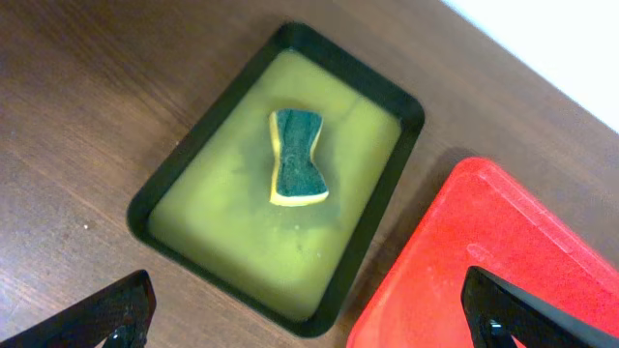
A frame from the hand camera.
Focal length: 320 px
What depth would a depth sensor at the camera report for the surface at (192, 143)? Answer in a sentence. -> I'd say 28 cm.
Camera-to-surface at (350, 145) range? Tell me briefly. -> Roughly 35 cm from the viewpoint.
Measure the straight-line distance from the surface at (192, 143) to the surface at (559, 255). Answer in a sentence. -> I get 45 cm.
Depth to the surface at (602, 310), please. Answer in a sentence. -> It's roughly 38 cm from the lens.
